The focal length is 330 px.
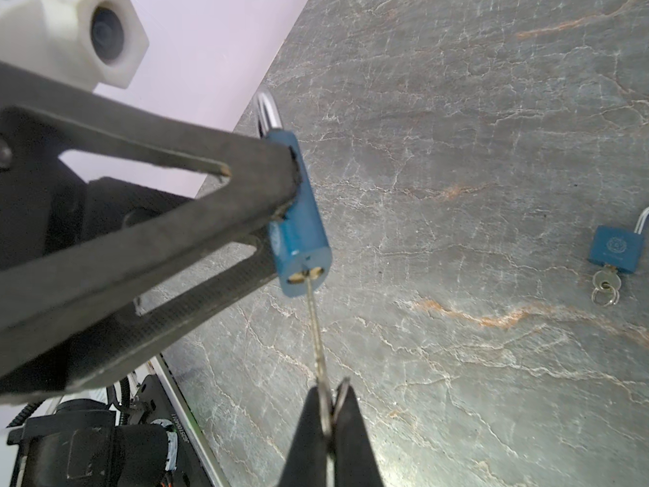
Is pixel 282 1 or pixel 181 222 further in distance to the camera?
pixel 282 1

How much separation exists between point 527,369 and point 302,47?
1.716 feet

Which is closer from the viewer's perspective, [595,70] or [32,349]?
[32,349]

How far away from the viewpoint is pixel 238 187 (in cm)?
7.8

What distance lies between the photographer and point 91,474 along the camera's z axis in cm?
30.0

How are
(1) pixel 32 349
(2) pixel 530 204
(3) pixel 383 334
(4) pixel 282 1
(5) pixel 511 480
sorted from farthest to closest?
(4) pixel 282 1 > (3) pixel 383 334 > (2) pixel 530 204 > (5) pixel 511 480 > (1) pixel 32 349

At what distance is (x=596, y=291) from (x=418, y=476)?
17.6 cm

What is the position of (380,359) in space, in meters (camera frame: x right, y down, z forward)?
(0.050, 0.095, 0.297)

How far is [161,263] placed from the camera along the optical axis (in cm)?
7.0

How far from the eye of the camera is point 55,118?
0.074 meters

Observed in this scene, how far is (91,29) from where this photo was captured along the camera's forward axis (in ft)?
0.383

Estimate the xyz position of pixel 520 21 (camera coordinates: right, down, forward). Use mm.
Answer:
(200, -212, 317)

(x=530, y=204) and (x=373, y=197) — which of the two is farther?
(x=373, y=197)

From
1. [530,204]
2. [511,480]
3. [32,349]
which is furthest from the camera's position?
[530,204]

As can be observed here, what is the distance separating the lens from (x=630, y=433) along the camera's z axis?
19.8 cm

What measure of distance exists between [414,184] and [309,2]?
442 millimetres

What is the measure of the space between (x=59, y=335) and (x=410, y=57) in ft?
1.396

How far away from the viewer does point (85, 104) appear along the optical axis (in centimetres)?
7.6

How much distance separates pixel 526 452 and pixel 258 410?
0.243 meters

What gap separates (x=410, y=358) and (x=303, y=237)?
9.12 inches

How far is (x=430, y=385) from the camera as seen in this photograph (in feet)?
0.876

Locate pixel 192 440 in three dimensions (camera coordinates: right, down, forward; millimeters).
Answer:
(-149, 208, 391)

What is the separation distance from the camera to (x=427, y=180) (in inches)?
12.74
